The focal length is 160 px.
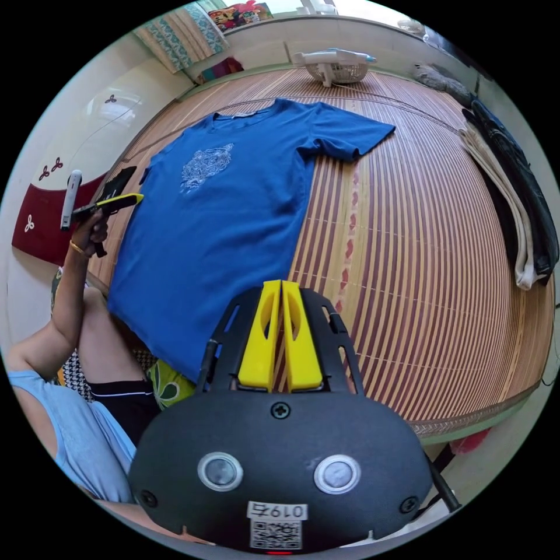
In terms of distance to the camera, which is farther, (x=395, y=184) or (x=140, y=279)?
(x=140, y=279)

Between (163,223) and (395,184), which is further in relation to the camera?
(163,223)

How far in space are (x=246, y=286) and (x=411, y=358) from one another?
1.034 ft

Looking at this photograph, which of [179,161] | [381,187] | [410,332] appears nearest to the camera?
[410,332]

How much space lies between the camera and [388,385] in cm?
20.4

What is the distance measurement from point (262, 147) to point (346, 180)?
0.252m

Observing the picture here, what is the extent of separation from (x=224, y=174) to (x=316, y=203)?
0.268 m

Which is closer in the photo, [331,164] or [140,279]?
[331,164]

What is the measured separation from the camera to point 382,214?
25.4 cm

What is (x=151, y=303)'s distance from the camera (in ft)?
1.211

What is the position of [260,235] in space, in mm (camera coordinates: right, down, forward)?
(-41, -92, 305)

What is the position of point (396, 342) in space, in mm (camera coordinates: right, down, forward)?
(183, 94, 215)

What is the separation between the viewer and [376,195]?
0.263 metres

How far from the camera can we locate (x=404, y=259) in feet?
0.758

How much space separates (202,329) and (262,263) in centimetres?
18.8

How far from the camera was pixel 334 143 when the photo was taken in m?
0.273

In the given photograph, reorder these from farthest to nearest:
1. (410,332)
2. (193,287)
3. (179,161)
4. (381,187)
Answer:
(179,161)
(193,287)
(381,187)
(410,332)

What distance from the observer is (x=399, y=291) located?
22.6 centimetres

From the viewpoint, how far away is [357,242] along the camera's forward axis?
261mm

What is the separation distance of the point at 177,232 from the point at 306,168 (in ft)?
1.176

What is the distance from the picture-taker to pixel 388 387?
0.203 meters

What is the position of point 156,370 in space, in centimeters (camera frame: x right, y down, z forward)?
(-56.2, 38.6, 54.4)

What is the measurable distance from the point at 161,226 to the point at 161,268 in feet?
0.446
